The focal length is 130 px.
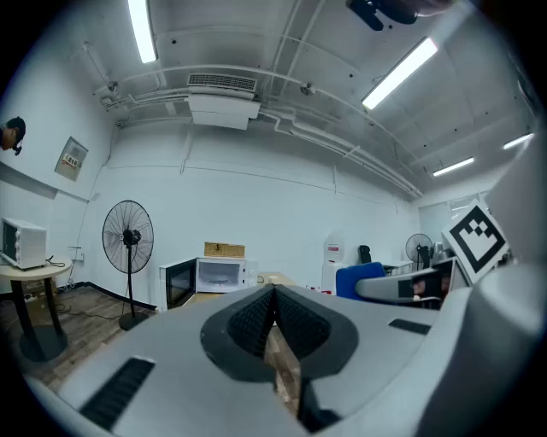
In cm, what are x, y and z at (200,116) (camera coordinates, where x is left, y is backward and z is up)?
(114.0, -154.0, 164.0)

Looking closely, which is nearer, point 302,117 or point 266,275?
point 266,275

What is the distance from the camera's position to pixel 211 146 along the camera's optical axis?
189.7cm

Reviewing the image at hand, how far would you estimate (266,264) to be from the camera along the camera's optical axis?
5.871ft

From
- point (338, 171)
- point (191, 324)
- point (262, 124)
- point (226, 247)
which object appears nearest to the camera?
point (191, 324)

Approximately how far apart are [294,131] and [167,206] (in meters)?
2.236

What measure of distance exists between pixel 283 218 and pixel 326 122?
86.85 inches

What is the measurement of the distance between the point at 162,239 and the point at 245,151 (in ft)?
6.185

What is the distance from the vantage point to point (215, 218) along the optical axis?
67.44 inches

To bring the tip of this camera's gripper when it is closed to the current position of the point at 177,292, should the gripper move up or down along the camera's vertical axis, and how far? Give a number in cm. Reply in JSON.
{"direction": "down", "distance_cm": 31.2}

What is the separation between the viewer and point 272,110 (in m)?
1.575

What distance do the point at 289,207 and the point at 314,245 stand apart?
2.414ft

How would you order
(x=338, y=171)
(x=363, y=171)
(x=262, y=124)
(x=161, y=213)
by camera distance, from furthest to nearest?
(x=363, y=171) > (x=338, y=171) > (x=262, y=124) > (x=161, y=213)

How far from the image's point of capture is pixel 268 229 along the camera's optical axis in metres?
1.888

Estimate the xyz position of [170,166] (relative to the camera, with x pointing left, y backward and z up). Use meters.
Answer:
(1.620, -1.637, 0.851)

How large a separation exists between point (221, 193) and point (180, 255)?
1.051 m

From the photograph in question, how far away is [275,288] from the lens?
0.101m

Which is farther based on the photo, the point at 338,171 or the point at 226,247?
the point at 338,171

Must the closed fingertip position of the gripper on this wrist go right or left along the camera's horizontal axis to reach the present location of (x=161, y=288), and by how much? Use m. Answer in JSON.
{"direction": "left", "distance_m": 0.479}

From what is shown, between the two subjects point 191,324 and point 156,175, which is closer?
point 191,324

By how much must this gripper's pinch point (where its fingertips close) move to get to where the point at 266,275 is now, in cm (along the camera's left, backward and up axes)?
(9.1, -139.7, -62.1)

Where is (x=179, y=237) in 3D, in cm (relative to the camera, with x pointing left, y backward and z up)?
(128.0, -152.5, -23.6)

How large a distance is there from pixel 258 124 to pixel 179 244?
99.80 inches

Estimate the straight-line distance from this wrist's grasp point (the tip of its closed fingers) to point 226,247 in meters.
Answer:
0.930

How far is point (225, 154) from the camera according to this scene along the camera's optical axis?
1.933 metres

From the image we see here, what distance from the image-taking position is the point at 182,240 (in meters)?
1.533

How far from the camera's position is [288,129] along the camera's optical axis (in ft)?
6.122
